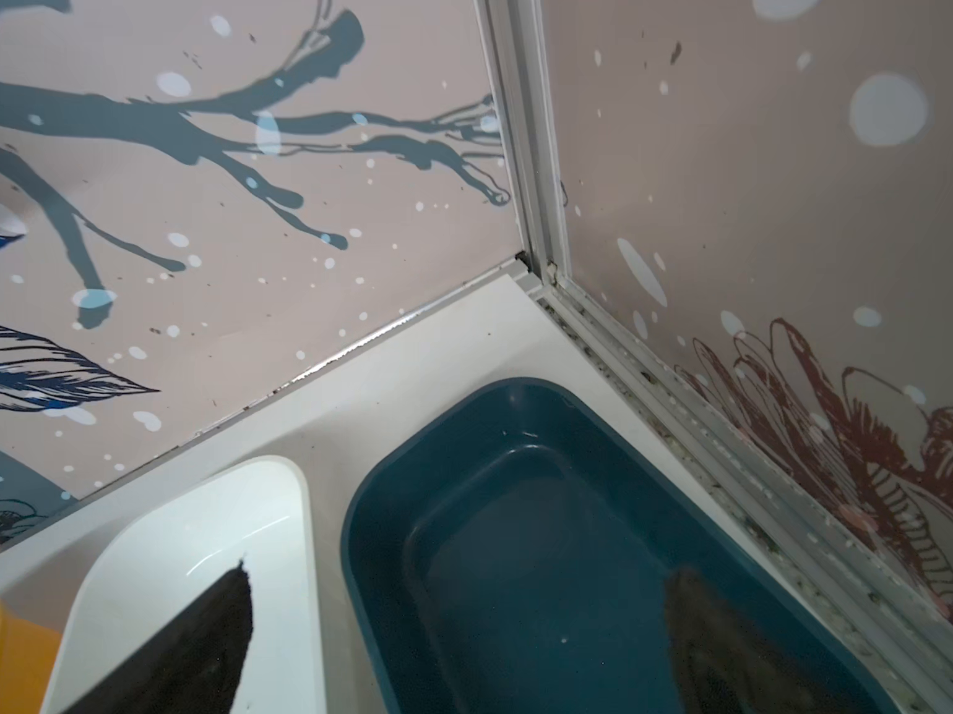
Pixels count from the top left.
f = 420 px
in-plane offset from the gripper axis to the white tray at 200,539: Left by 7.6 inches; down by 6.6 inches
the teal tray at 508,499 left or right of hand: Right
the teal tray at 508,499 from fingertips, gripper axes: Right by 1.4 inches; down by 5.2 inches; forward by 6.3 inches
